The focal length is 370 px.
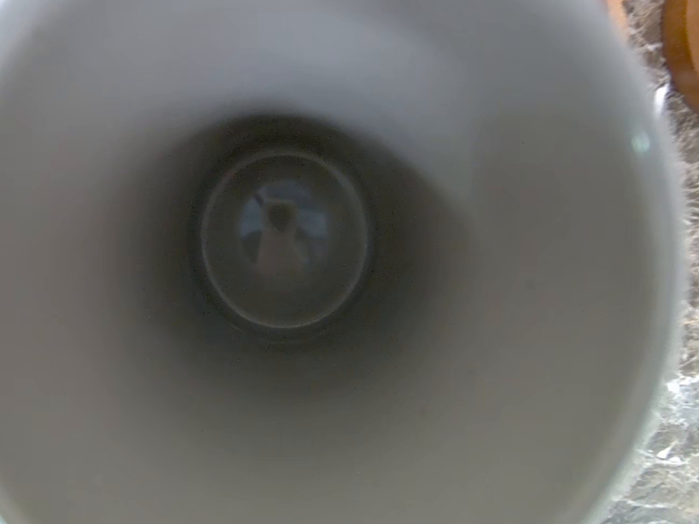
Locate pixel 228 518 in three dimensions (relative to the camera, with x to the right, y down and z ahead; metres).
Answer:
(-0.017, 0.034, 0.050)

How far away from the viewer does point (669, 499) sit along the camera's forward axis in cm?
26.0

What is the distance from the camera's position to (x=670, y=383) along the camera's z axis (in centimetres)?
25.2

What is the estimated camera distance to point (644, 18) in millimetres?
224

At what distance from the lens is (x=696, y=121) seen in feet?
0.779

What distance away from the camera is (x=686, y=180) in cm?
24.0

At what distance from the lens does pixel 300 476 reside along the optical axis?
0.061m

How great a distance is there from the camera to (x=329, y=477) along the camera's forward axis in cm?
6.1

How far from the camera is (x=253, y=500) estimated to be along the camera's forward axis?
0.178 feet

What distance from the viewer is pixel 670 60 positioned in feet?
0.748
